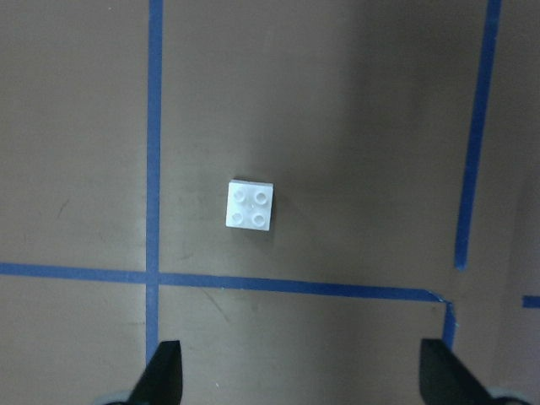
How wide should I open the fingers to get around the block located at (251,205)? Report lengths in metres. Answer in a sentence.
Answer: To fit around the block located at (251,205), the fingers should spread 0.033 m.
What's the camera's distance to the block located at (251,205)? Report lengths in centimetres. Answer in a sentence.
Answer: The estimated depth of the block located at (251,205) from the camera is 28.8 cm.
